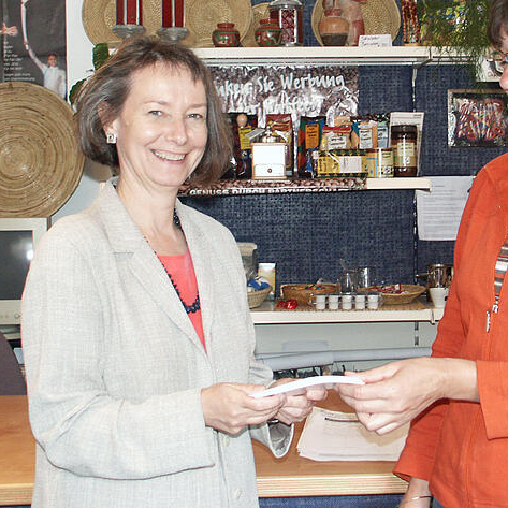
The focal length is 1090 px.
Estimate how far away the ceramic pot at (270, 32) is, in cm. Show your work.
Endpoints: (268, 18), (268, 47)
Actual span: about 9.3 cm
Apparent span = 47 - 18 = 29 px
Depth = focal length * actual span / apparent span = 1090 * 9.3 / 29 = 349.6 cm
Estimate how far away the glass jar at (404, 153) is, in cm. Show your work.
Endpoints: (403, 124), (405, 176)
Actual span: about 16.9 cm
Apparent span = sqrt((405 - 403)^2 + (176 - 124)^2) = 52 px
Depth = focal length * actual span / apparent span = 1090 * 16.9 / 52 = 354.2 cm
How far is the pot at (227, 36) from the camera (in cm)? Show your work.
Endpoints: (211, 35), (240, 35)
Actual span: about 9.1 cm
Apparent span = 240 - 211 = 29 px
Depth = focal length * actual span / apparent span = 1090 * 9.1 / 29 = 342.0 cm
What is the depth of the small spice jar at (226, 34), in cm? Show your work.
Endpoints: (211, 35), (240, 36)
Actual span: about 9.1 cm
Apparent span = sqrt((240 - 211)^2 + (36 - 35)^2) = 29 px
Depth = focal length * actual span / apparent span = 1090 * 9.1 / 29 = 342.0 cm
